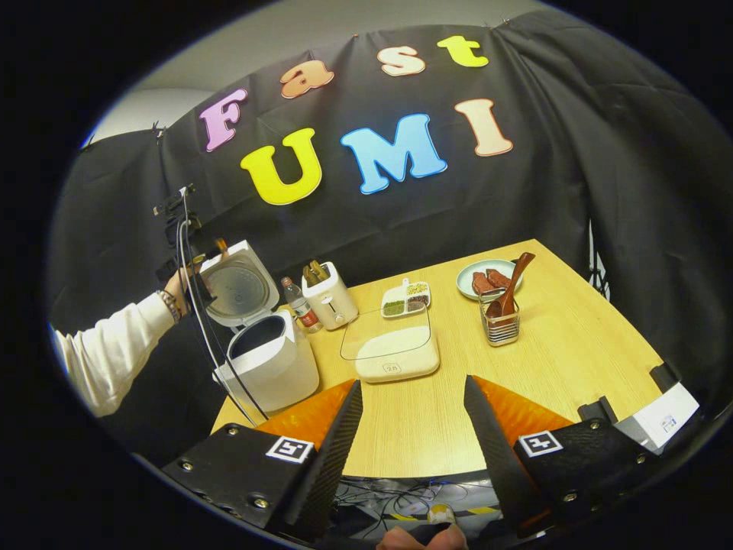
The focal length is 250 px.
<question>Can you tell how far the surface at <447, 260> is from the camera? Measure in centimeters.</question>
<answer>97.9 centimeters</answer>
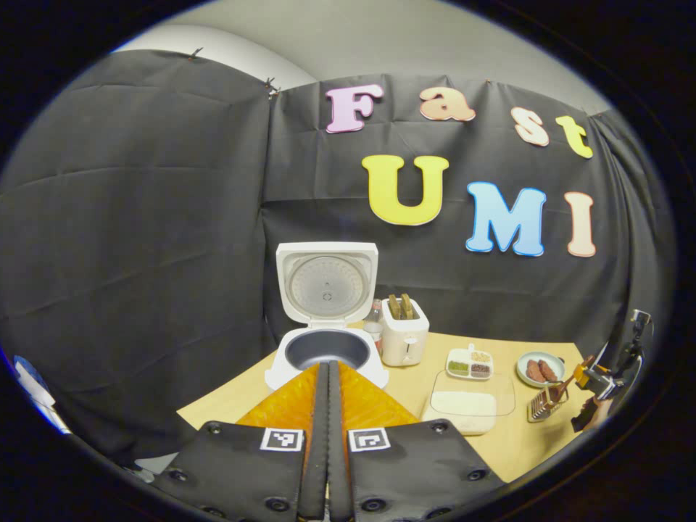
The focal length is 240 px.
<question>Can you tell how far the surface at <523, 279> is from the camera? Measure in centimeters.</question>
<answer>80.5 centimeters</answer>
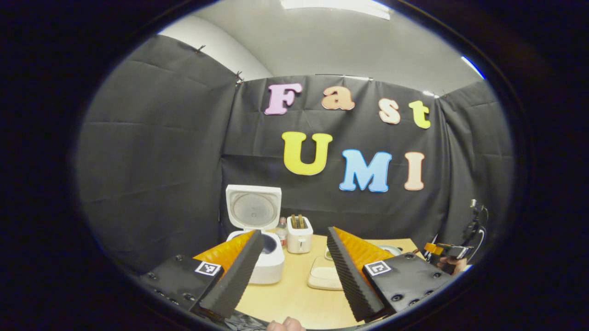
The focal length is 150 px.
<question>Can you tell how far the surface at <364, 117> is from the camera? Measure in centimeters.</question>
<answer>97.5 centimeters</answer>
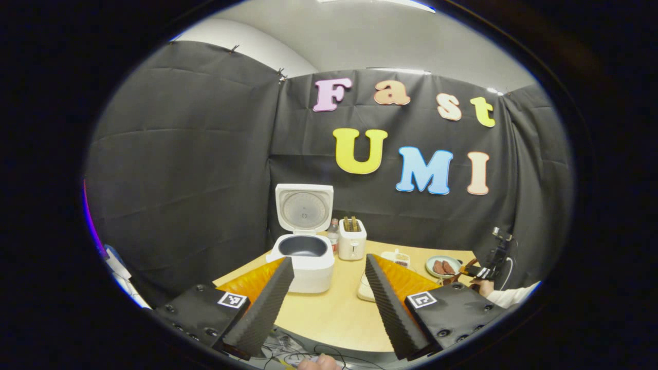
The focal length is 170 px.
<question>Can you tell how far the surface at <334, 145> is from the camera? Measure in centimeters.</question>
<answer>113.1 centimeters</answer>
